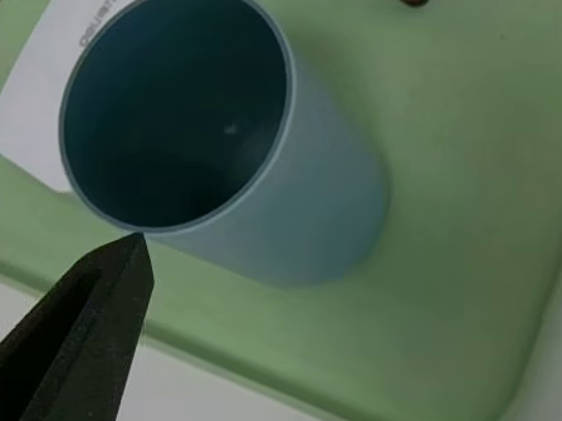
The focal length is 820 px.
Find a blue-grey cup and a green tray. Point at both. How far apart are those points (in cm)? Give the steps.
Blue-grey cup: at (219, 158), depth ≈ 29.0 cm
Green tray: at (482, 79), depth ≈ 30.7 cm
Offset across the image ≈ 10.1 cm
Depth offset = 30.7 - 29.0 = 1.7 cm
Total distance = √(offset across the image² + depth offset²) = √(10.1² + 1.7²) = 10.2 cm
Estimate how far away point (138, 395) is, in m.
0.327
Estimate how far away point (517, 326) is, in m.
0.288
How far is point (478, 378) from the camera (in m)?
0.289
